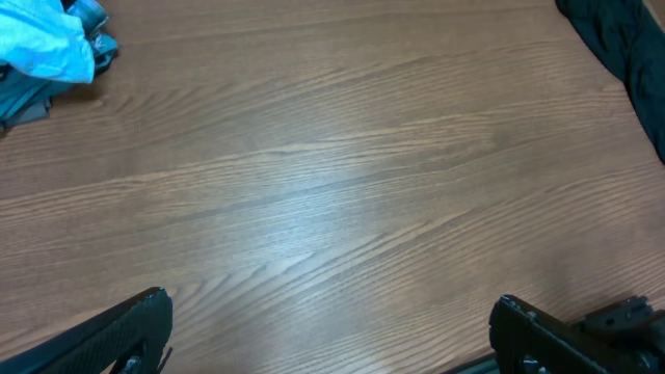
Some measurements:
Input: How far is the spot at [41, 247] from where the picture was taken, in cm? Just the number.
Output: 41.5
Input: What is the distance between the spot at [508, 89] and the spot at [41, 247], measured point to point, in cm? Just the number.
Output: 76.1
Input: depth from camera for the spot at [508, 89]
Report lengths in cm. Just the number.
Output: 61.9
